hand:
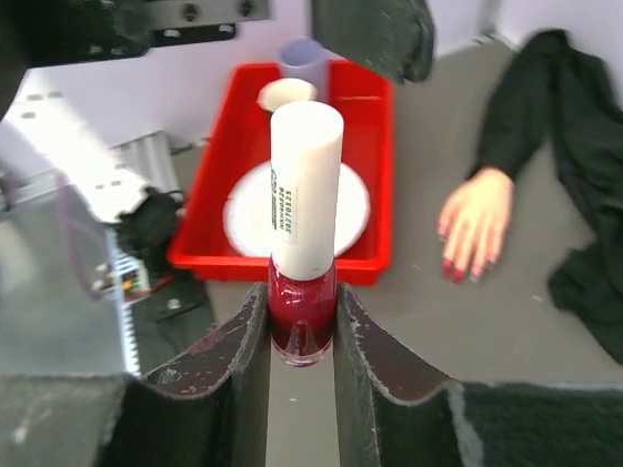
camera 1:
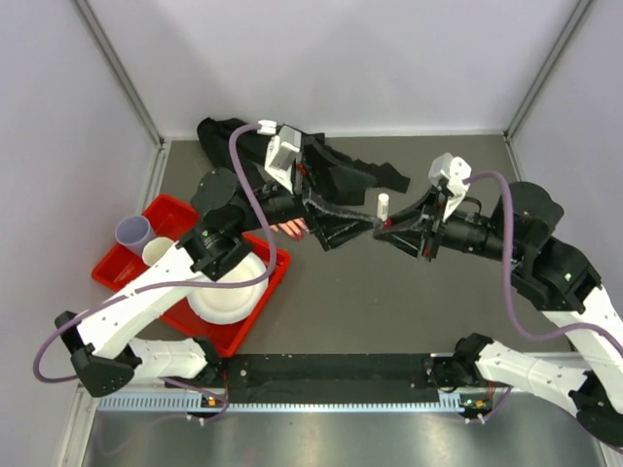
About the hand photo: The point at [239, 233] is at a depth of 63 centimetres.
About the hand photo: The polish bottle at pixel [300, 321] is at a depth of 12 centimetres.
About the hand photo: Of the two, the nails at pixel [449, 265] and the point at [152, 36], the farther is the nails at pixel [449, 265].
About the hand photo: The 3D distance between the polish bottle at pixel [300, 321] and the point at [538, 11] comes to 92 centimetres.
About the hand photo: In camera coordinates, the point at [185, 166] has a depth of 80 centimetres.
